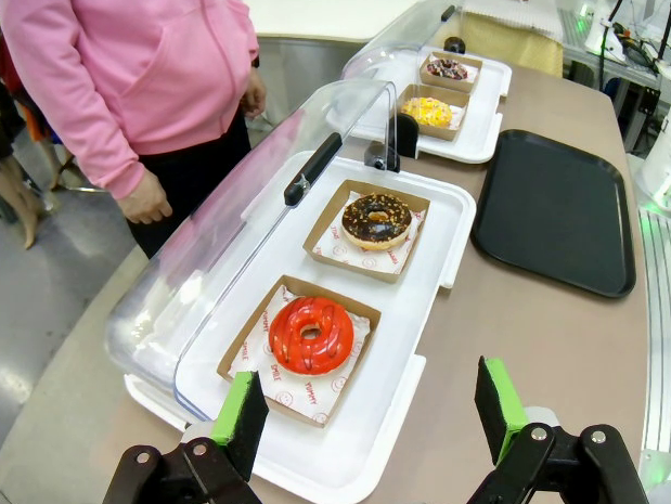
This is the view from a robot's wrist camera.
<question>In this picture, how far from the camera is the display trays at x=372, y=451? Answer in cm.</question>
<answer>34.0 cm</answer>
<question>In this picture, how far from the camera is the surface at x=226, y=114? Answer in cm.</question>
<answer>75.1 cm</answer>
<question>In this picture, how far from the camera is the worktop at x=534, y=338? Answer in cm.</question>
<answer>43.2 cm</answer>
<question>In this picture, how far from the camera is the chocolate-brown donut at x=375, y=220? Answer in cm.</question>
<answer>52.8 cm</answer>
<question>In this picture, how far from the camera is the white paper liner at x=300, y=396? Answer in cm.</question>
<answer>40.2 cm</answer>
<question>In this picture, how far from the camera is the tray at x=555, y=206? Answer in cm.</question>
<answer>56.9 cm</answer>
